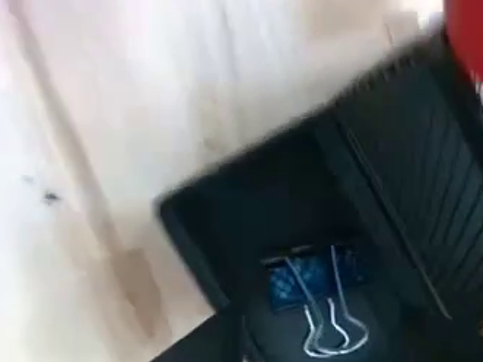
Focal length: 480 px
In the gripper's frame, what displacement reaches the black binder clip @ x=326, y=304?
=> right 0.3 centimetres, down 2.1 centimetres, forward 5.4 centimetres
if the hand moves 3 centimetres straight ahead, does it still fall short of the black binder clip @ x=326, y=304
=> yep
